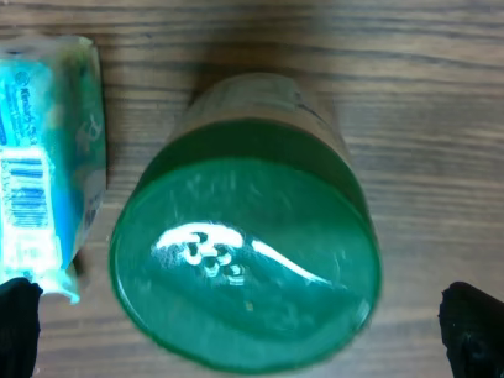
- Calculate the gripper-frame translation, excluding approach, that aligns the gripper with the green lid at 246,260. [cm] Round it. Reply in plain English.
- 0cm left and 1cm up in the tool frame.
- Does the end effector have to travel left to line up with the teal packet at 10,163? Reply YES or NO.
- YES
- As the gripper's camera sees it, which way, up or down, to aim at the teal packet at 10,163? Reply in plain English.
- Direction: up.
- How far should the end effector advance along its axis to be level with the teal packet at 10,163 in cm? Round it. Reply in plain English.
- 4cm or so.
